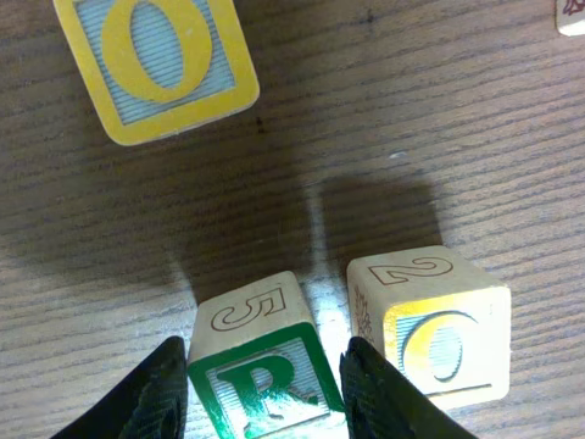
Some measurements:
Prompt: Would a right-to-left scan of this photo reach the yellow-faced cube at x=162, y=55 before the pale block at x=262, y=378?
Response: No

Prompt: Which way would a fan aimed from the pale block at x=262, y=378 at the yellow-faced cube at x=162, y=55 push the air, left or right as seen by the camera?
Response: Left

